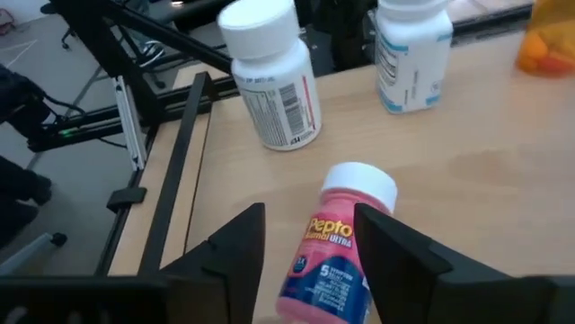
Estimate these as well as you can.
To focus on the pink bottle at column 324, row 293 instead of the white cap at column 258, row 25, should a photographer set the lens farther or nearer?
nearer

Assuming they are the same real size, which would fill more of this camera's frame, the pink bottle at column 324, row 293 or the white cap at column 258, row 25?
the pink bottle

